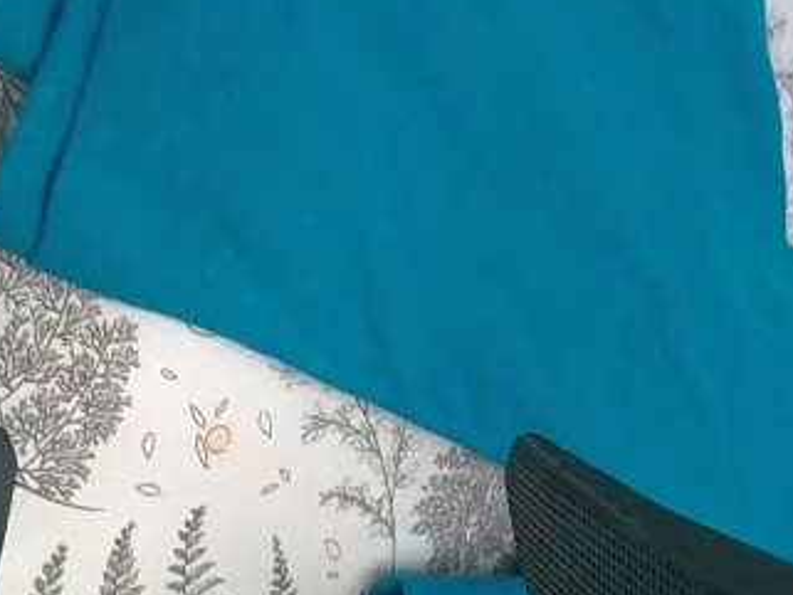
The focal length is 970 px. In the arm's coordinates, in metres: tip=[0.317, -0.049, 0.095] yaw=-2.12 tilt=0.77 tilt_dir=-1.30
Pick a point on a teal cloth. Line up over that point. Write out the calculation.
Teal cloth: at (403, 99)
Going straight down, the gripper lands at: (54, 317)
Error right in the image ≈ 0.094 m
Error up in the image ≈ 0.041 m
Image right, in the arm's axes = (cos(yaw), sin(yaw)) = (cos(-2.12), sin(-2.12)) = (-0.522, -0.853)
Image up, in the arm's axes = (-sin(yaw), cos(yaw)) = (0.853, -0.522)
Move = error right · image right + error up · image up = 0.094 · (-0.522, -0.853) + 0.041 · (0.853, -0.522) = (-0.014, -0.102) m
Goal = tip + move = (0.317, -0.049) + (-0.014, -0.102) = (0.303, -0.151) m
Length of the move = √((-0.014)² + (-0.102)²) = 0.103 m
Lined up already (within 0.02 m)? 0.103 ≥ 0.02, so no
